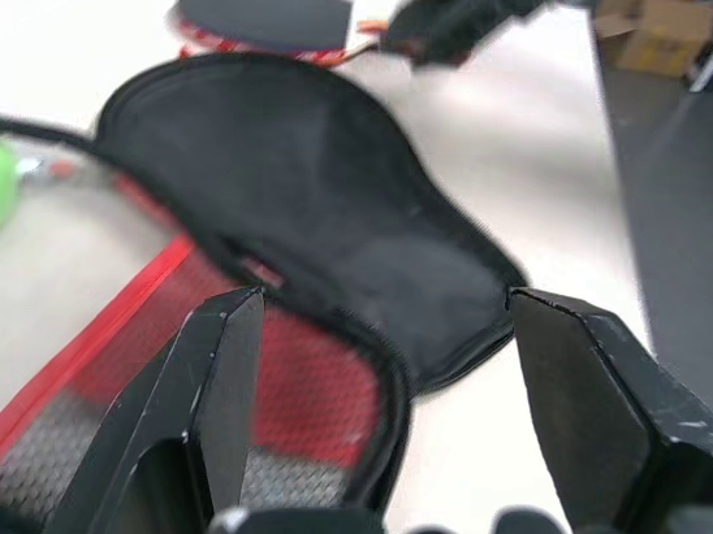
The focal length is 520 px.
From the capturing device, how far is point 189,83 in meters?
0.319

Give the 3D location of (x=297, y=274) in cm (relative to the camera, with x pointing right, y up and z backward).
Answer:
(-2.6, -0.3, -22.7)

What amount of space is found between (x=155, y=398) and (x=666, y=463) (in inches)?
2.48

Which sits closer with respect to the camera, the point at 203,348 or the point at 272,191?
the point at 203,348

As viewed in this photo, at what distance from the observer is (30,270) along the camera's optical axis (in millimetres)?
223

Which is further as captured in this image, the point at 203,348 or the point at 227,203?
the point at 227,203

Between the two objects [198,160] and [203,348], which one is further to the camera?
[198,160]

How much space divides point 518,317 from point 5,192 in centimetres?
24.1

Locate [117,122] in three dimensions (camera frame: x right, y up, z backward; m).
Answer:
(-0.131, 0.080, -0.277)

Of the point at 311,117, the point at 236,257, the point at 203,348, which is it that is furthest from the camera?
the point at 311,117

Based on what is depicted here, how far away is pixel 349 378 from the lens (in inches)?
7.22

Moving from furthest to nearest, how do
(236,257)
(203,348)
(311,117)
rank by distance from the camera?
(311,117) → (236,257) → (203,348)

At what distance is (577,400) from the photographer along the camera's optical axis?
77 millimetres

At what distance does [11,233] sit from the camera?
0.233m

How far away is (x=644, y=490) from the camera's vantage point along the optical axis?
0.064 metres

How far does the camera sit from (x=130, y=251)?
23.9cm

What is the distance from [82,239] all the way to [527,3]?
10.54 inches

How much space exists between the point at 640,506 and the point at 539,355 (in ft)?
0.105

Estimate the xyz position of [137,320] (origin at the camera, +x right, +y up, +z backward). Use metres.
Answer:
(-0.082, -0.020, -0.191)

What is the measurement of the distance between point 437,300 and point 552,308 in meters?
0.155

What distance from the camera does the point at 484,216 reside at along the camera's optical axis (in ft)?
1.015

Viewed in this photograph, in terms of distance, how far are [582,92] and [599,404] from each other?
45.1 centimetres

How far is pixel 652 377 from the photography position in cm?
6.8
